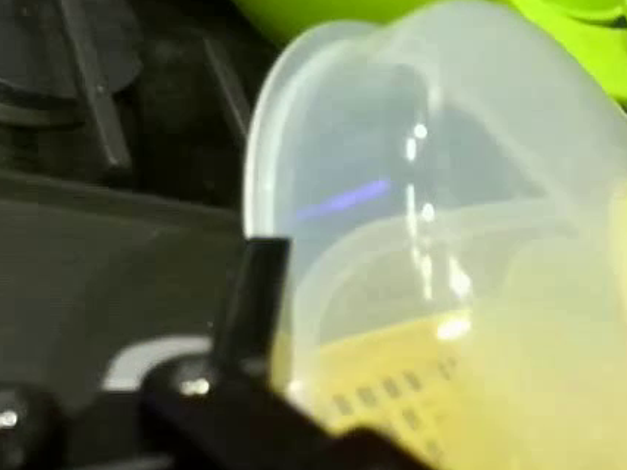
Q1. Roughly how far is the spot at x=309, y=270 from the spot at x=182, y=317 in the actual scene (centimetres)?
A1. That's roughly 12.0 centimetres.

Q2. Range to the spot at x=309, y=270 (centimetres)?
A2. It's roughly 20.5 centimetres from the lens.

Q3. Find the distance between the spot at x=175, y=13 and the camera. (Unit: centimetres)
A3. The spot at x=175, y=13 sits about 42.6 centimetres away.

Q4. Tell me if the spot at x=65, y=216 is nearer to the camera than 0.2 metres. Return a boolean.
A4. False

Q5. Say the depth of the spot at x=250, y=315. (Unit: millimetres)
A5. I'd estimate 132 millimetres.

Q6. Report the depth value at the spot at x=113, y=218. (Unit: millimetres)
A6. About 327 millimetres.

